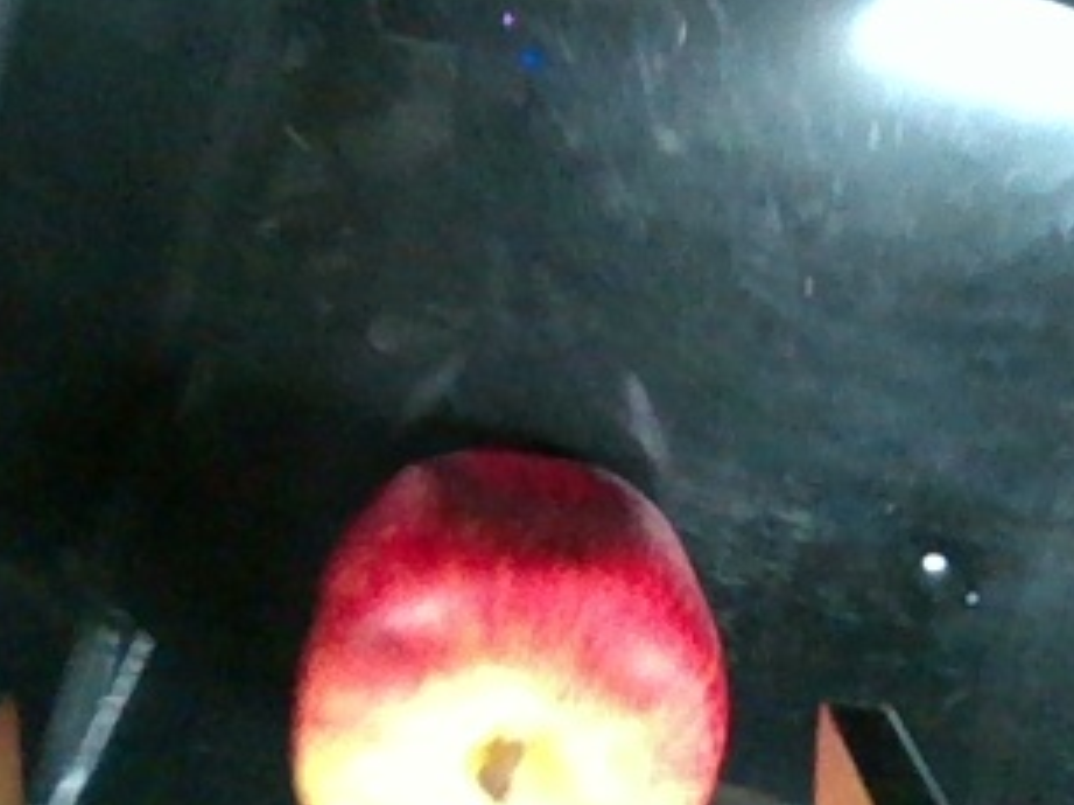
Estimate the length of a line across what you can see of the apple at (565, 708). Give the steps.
Actual size ≈ 6.3 cm
Endpoints: (301, 664), (725, 735)
Apparent size = √((725 - 301)² + (735 - 664)²) = 430 px
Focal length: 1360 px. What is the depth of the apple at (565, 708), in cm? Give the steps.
Depth = focal length × actual size / apparent size = 1360 × 6.3 / 430 = 19.9 cm
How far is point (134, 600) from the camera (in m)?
0.258
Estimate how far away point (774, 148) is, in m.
0.239
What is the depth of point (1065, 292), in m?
0.243
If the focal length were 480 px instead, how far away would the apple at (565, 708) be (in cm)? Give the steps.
Depth = focal length × actual size / apparent size = 480 × 6.3 / 430 = 7.0 cm
